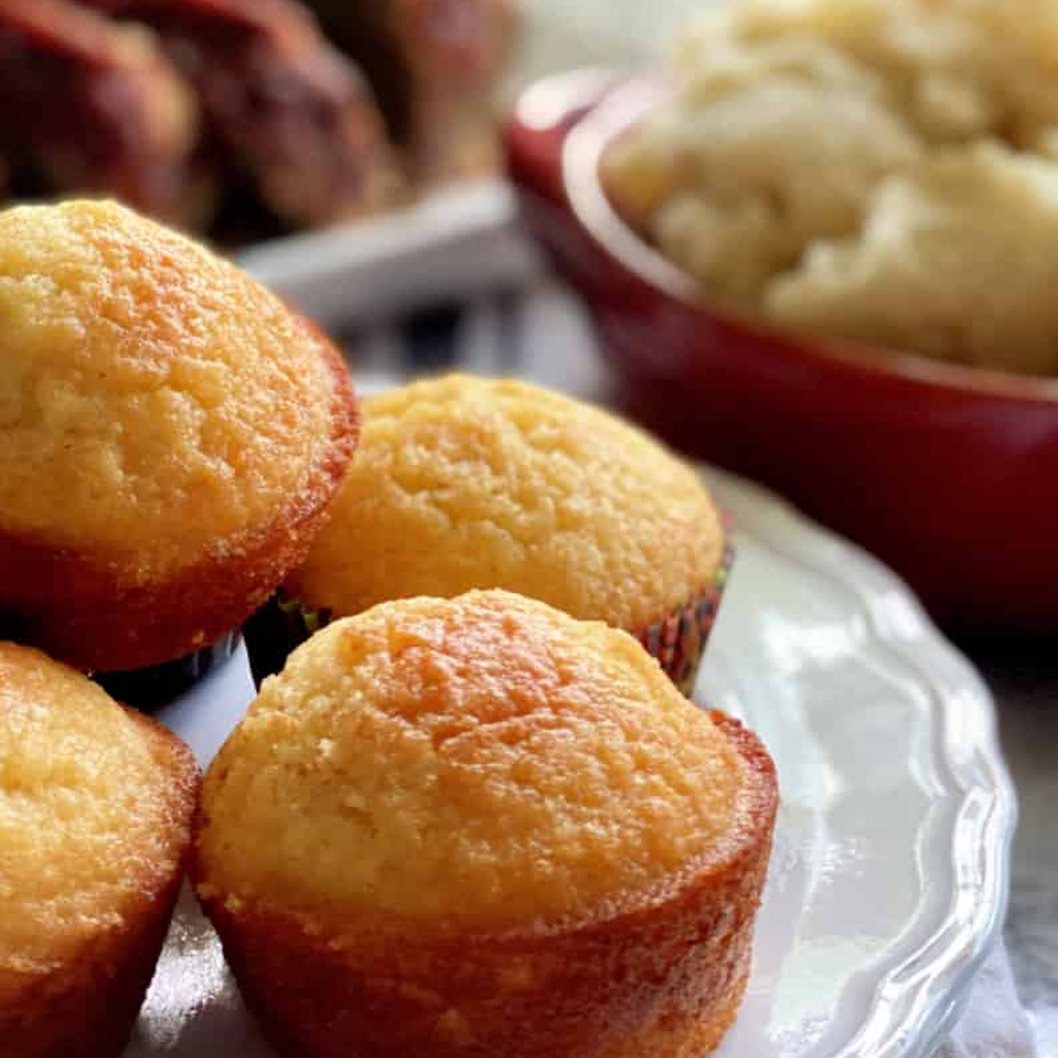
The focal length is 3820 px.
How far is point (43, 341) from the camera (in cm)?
52.4
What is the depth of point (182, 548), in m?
0.525
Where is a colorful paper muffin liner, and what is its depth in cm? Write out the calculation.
Position in the image: (657, 636)
Endpoints: (246, 636), (716, 620)
Apparent span = √((716 - 246)² + (636 - 620)²) = 470 px
Actual span ≈ 6.9 cm
Distance from the camera = focal length · actual span / apparent span = 3820 · 6.9 / 470 = 56.1 cm
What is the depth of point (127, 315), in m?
0.529
